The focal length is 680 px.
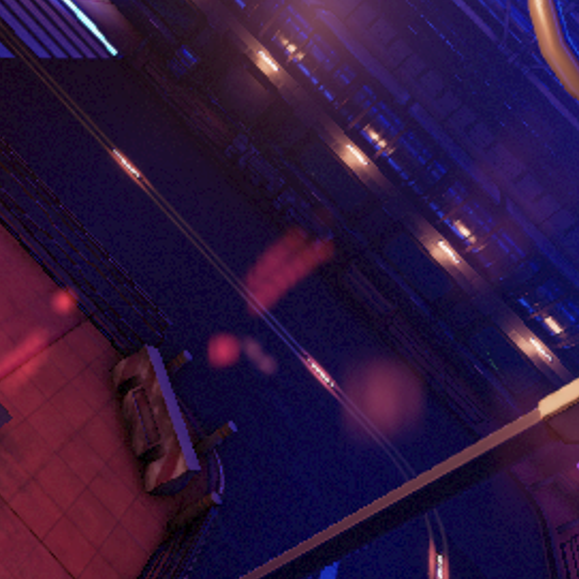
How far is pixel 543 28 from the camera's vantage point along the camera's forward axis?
6.04 meters

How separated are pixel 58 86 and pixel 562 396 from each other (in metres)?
17.7

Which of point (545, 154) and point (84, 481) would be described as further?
point (545, 154)

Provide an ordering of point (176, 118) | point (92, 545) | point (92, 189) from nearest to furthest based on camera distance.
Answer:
point (92, 545), point (92, 189), point (176, 118)

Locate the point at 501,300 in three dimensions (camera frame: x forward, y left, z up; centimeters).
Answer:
(2856, -758, -51)

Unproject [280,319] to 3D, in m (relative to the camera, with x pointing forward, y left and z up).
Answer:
(20.17, 0.42, -0.91)

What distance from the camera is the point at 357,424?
63.8 feet

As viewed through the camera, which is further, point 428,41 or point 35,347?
point 428,41

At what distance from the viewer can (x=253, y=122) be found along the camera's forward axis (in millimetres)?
28879

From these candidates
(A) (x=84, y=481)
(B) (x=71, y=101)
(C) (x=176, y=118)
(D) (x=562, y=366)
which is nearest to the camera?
(A) (x=84, y=481)

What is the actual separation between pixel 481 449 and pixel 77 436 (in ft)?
23.3

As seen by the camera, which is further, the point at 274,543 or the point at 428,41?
the point at 428,41

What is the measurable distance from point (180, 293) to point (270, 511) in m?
5.69

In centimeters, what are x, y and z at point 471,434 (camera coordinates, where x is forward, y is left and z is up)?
(2632, -610, -527)

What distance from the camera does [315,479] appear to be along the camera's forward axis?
51.5ft

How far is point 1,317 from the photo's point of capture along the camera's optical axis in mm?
10675

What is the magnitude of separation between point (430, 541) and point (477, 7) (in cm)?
1890

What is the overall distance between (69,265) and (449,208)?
18047 millimetres

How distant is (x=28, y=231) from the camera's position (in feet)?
40.4

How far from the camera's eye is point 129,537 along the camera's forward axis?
32.3 feet

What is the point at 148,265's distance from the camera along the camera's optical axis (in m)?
16.2

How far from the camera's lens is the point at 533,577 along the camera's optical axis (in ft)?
71.4

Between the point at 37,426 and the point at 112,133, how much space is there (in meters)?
12.1
